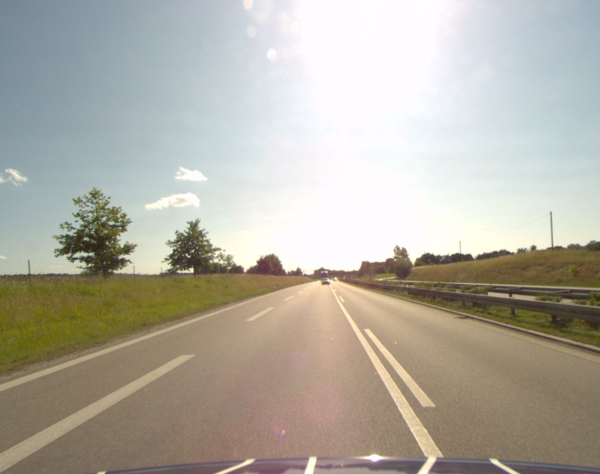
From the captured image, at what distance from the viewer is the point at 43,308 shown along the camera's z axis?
1371 cm

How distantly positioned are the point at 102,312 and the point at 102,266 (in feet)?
43.0

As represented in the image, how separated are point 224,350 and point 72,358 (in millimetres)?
3458

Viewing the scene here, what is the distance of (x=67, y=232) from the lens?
26.4 m

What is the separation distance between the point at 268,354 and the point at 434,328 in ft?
18.2

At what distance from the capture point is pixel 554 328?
8.54 m

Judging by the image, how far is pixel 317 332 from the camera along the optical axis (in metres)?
10.5

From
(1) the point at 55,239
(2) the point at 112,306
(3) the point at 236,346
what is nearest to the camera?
(3) the point at 236,346

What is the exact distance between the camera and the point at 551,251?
45422 mm

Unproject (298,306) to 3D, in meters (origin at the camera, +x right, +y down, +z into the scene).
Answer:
(-0.01, 3.91, 19.27)

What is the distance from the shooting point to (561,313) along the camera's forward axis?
7879mm

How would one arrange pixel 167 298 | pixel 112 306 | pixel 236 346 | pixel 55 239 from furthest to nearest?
pixel 55 239
pixel 167 298
pixel 112 306
pixel 236 346

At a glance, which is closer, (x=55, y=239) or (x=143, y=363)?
(x=143, y=363)

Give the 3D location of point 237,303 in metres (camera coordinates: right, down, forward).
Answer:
(-4.37, 4.75, 24.93)

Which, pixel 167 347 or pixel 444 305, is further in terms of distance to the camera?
pixel 444 305

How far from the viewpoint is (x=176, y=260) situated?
4686 cm

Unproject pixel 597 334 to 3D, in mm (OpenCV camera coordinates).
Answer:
(6796, 2199, 7550)

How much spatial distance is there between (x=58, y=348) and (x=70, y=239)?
17.8 m

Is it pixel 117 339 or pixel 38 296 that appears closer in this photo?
pixel 117 339

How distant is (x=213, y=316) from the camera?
52.6ft

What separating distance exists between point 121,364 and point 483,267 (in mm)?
60894

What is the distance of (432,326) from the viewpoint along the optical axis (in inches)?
419

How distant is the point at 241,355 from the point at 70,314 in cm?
1023
